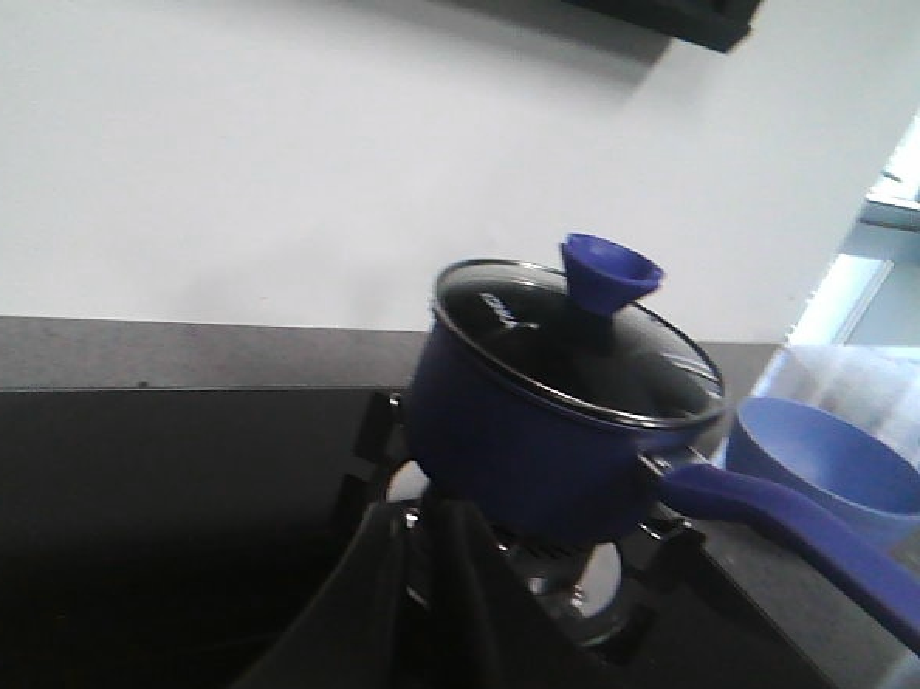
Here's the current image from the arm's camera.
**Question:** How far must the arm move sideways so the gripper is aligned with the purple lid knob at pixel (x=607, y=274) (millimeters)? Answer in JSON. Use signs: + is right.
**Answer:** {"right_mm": 92}

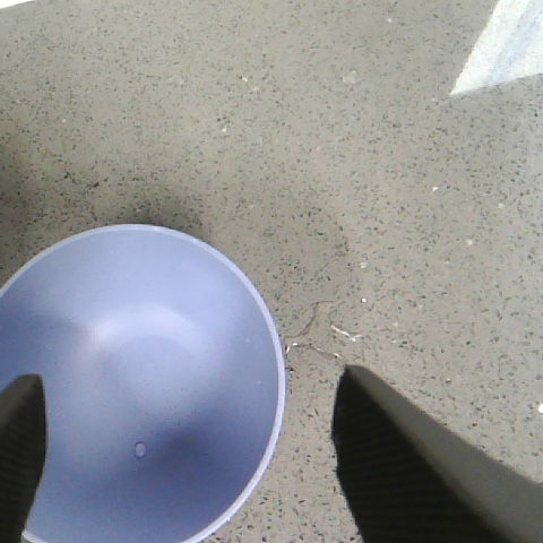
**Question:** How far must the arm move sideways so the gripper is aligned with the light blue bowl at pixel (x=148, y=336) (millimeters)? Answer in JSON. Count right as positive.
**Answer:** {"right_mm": -24}

